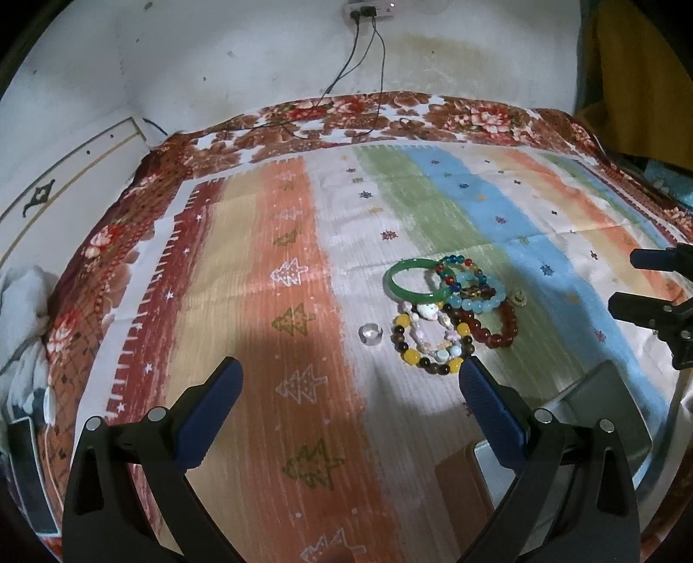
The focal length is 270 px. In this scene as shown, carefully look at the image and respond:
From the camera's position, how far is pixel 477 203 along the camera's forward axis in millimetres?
394

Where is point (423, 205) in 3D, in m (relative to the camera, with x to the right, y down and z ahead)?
(0.114, -0.125, 0.392)

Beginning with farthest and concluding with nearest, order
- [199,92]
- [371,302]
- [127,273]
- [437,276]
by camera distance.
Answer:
1. [199,92]
2. [127,273]
3. [437,276]
4. [371,302]

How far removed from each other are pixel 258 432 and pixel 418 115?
0.955 meters

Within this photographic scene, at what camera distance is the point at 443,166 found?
50.1cm

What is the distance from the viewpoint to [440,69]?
74.7 centimetres

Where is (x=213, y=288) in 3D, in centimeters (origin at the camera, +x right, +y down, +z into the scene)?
(-16.4, 0.2, 29.0)

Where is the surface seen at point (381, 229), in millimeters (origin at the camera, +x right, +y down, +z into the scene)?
(42, -76, 351)

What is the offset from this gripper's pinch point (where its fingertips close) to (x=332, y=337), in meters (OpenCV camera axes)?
(-0.016, 0.011, 0.105)

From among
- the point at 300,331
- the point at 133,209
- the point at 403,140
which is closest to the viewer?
the point at 300,331

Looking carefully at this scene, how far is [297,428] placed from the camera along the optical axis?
0.575 ft

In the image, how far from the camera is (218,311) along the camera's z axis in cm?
26.5

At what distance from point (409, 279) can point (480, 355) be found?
0.113 meters

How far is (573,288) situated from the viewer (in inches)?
10.08

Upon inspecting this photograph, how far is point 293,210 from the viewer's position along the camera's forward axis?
1.290 feet

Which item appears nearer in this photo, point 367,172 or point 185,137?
point 367,172

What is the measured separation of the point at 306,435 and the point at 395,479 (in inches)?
2.84

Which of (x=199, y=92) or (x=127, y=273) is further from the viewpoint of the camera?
(x=199, y=92)

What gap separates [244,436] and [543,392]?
0.257 m

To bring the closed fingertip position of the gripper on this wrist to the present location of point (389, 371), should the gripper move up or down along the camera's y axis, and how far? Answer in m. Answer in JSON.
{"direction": "down", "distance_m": 0.035}

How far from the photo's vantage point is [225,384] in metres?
0.088

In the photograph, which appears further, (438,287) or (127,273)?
(127,273)

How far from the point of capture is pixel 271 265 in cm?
30.9

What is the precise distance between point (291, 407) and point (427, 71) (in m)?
1.146

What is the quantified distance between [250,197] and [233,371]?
41.8 cm

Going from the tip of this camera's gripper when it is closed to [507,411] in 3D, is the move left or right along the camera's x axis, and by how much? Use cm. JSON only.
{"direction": "right", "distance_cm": 5.0}

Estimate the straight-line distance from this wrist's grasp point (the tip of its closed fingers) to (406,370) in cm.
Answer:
9.8
